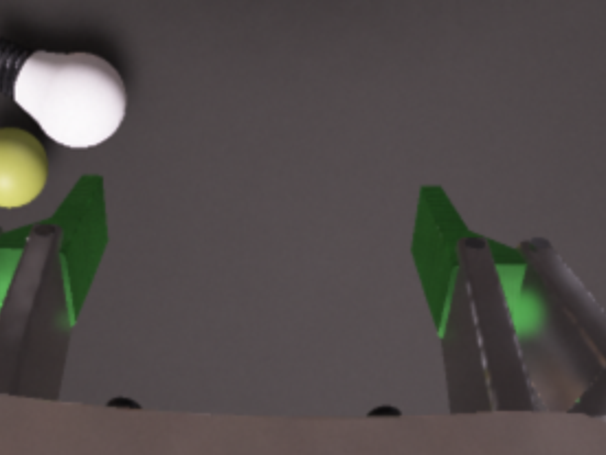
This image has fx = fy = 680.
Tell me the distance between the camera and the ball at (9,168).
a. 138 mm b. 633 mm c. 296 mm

c

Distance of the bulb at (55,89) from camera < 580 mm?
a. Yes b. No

a

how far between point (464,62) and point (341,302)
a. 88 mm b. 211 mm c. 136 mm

c

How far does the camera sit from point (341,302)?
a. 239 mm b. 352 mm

b

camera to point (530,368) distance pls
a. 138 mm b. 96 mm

a

